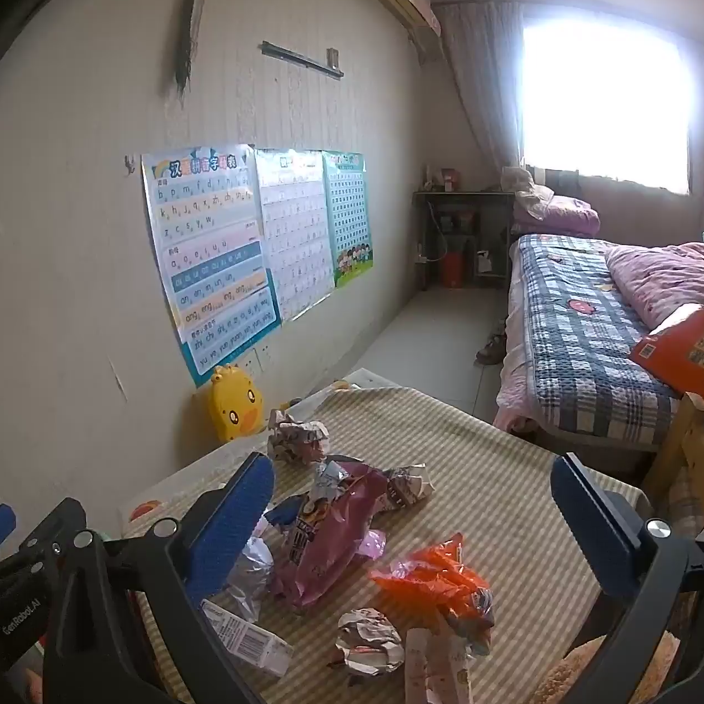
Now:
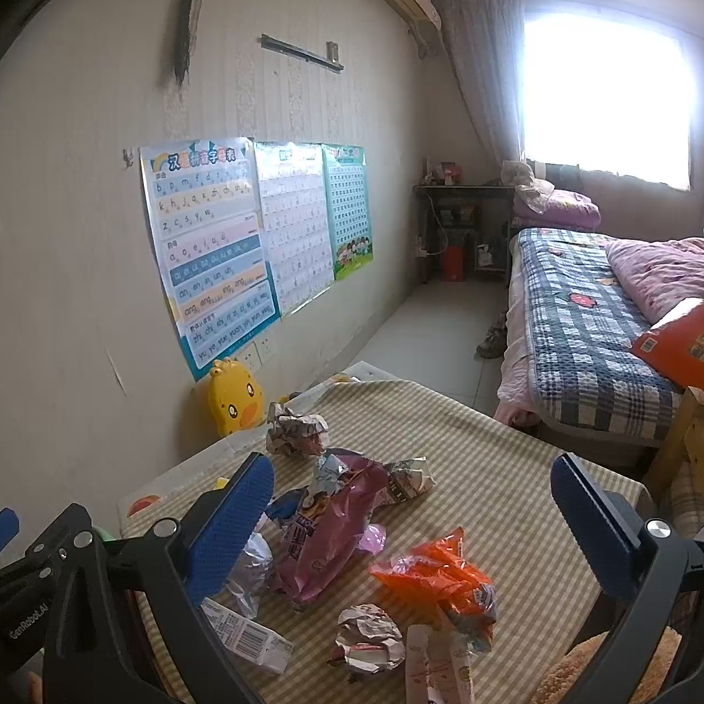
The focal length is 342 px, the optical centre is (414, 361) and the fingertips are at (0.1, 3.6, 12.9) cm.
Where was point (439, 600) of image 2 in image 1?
[438, 604]
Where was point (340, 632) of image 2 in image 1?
[340, 636]
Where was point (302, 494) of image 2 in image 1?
[303, 500]
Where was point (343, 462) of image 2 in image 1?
[343, 468]
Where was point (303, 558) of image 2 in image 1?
[304, 563]
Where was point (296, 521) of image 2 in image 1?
[297, 526]
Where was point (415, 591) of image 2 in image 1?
[414, 595]
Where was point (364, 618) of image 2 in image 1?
[364, 622]
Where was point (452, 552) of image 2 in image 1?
[450, 557]
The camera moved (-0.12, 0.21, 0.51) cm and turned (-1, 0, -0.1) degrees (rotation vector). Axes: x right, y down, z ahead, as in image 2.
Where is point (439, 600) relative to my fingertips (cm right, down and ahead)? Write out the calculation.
Match in image 1: (438, 604)
Lens distortion: too large to triangulate
Depth by eye ≈ 23.2 cm
Right of the camera ≈ 2.1 cm
Down from the camera ≈ 19.7 cm
Offset = (right, down, depth) − fingertips = (2.1, 19.7, 23.2) − (0.1, 3.6, 12.9) = (2.0, 16.1, 10.3) cm
Between the fingers? no
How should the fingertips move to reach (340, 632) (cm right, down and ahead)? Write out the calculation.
Match in image 1: (340, 636)
Lens distortion: too large to triangulate
Depth by eye ≈ 20.6 cm
Right of the camera ≈ -5.9 cm
Down from the camera ≈ 21.8 cm
Offset = (right, down, depth) − fingertips = (-5.9, 21.8, 20.6) − (0.1, 3.6, 12.9) = (-6.0, 18.2, 7.7) cm
Between the fingers? no
